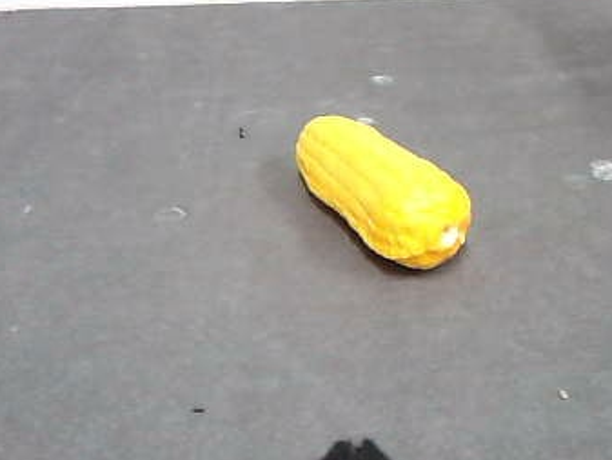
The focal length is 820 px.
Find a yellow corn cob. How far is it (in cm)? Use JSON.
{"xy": [405, 208], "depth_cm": 34.9}
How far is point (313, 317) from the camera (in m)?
0.345
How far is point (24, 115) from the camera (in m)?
0.523
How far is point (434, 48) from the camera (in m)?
0.612
